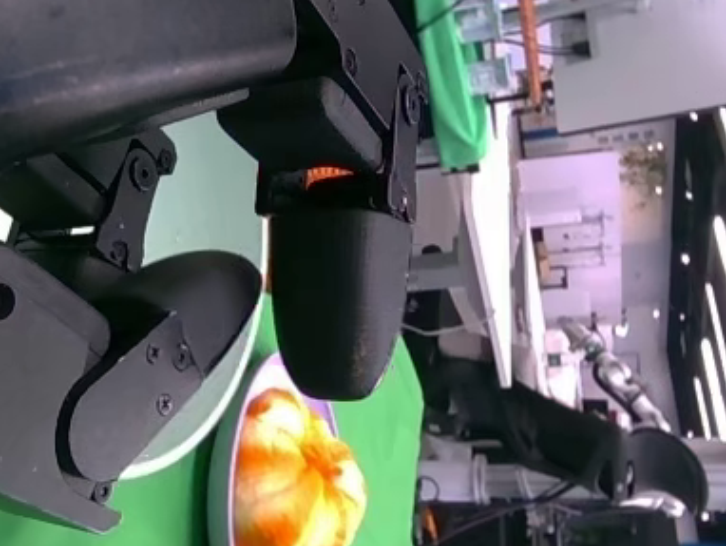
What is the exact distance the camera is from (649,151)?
504.4 cm

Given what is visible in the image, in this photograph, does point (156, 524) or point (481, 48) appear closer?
point (156, 524)

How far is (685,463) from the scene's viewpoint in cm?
206.8

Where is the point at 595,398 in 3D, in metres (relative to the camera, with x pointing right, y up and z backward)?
(0.854, -0.462, -2.811)

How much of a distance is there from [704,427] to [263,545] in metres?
5.558

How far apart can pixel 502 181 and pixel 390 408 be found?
3.475ft

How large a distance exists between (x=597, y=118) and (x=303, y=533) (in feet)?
4.163

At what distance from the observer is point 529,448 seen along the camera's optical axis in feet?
7.145

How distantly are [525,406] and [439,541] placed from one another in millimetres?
1100

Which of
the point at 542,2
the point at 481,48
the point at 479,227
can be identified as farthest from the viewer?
the point at 542,2

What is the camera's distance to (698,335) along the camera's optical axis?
5308mm

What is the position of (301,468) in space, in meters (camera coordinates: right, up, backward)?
(-0.037, -0.116, -0.443)

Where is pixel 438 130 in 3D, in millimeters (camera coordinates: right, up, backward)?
(112, 215, -1142)

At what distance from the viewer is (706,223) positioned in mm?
5196

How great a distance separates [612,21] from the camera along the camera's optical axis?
1.639 meters

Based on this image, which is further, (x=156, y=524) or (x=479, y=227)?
(x=479, y=227)

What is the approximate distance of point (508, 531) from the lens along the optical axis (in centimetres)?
344.5

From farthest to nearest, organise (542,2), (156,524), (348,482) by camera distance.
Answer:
(542,2)
(348,482)
(156,524)

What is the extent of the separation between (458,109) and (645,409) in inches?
71.21

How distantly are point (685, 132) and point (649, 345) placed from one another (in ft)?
4.923

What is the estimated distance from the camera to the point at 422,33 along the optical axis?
1021 mm

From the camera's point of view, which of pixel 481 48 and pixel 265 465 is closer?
pixel 265 465

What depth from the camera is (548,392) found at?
3123 millimetres
